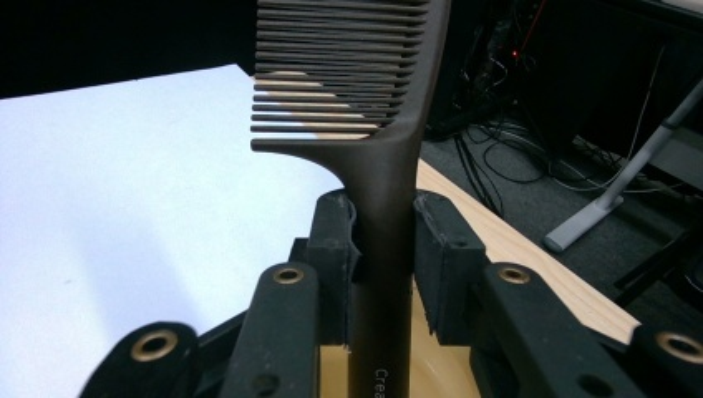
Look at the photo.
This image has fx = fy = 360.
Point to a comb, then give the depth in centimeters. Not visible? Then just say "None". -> [387, 174], 8.5 centimeters
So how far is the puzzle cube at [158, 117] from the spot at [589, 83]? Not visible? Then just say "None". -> None
